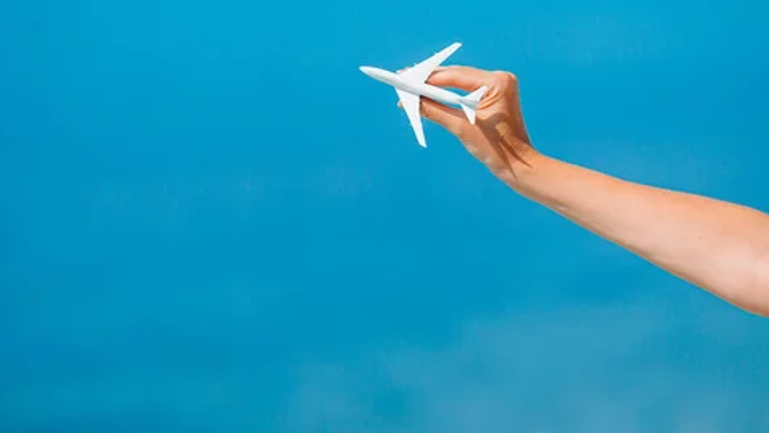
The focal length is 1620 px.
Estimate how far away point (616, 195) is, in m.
0.883
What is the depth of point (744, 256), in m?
0.831
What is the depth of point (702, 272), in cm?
84.3
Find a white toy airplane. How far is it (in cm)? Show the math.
Position in the image: (420, 89)
Edge pixels: (361, 70), (477, 103)
Apparent size = √((477 − 361)² + (103 − 70)²) = 121 px
Real size ≈ 10.5 cm
Distance = focal length × real size ÷ apparent size = 1620 × 10.5 ÷ 121 = 140.6 cm
